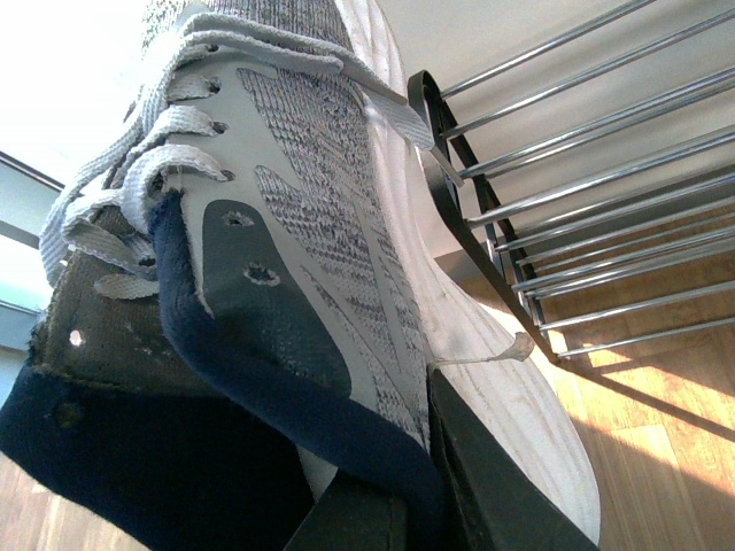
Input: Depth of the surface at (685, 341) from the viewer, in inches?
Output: 27.2 in
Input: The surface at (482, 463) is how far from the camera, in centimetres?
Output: 6.7 cm
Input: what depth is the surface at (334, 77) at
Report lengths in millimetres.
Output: 127 mm
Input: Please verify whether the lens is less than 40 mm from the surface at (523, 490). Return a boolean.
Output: false
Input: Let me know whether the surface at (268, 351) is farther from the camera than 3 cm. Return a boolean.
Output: true
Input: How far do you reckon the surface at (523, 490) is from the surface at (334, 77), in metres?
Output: 0.111 m
